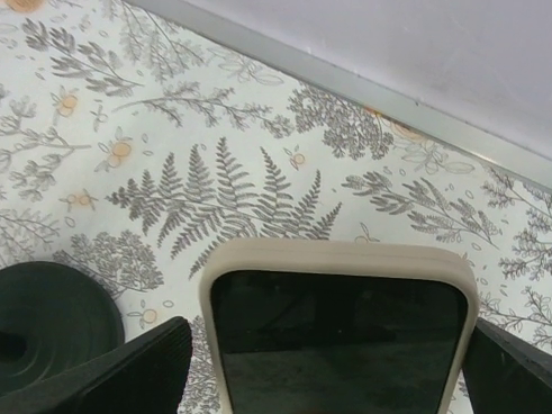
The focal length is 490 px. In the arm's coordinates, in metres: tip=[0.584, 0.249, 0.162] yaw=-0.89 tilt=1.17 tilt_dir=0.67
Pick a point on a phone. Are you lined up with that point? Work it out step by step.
Phone: at (343, 387)
Where the gripper would land if lowered straight down: (325, 328)
Offset right in the image ≈ 0.005 m
Offset up in the image ≈ -0.017 m
Image right, in the arm's axes = (cos(yaw), sin(yaw)) = (cos(-0.89), sin(-0.89)) = (0.629, -0.777)
Image up, in the arm's axes = (-sin(yaw), cos(yaw)) = (0.777, 0.629)
Move = offset right · image right + offset up · image up = 0.005 · (0.629, -0.777) + (-0.017) · (0.777, 0.629) = (-0.010, -0.015) m
Goal = tip + move = (0.584, 0.249) + (-0.010, -0.015) = (0.574, 0.234) m
Length of the move = √((-0.010)² + (-0.015)²) = 0.018 m
Lined up (within 0.02 m)? 0.018 < 0.02, so yes
